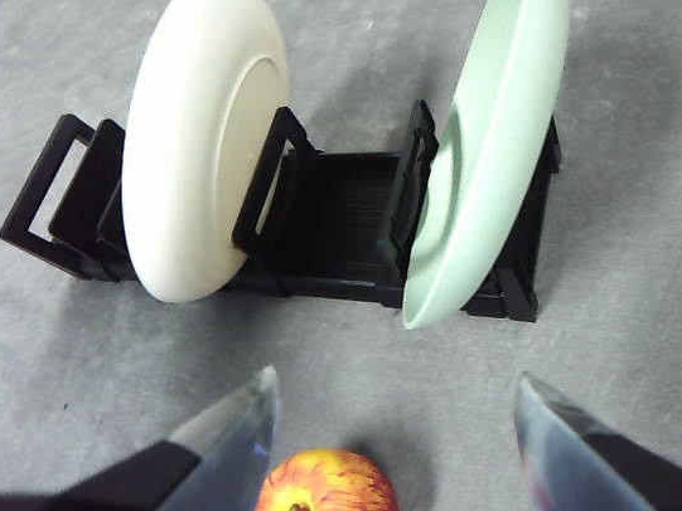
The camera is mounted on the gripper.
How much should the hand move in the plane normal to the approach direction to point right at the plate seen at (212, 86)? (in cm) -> The sideways and vertical offset from the gripper's axis to the plate seen at (212, 86) is 9.0 centimeters to the left and 6.0 centimeters up.
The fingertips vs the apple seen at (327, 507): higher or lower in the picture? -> The fingertips are higher in the picture.
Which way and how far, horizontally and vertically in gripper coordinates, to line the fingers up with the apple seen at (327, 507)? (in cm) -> You'd move 3.3 centimeters to the left and 12.7 centimeters down.
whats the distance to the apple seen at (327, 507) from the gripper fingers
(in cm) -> Close to 16.4 centimeters.
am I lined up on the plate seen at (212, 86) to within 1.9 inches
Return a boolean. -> false
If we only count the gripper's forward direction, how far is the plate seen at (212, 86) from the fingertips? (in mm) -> The plate seen at (212, 86) is 181 millimeters ahead.
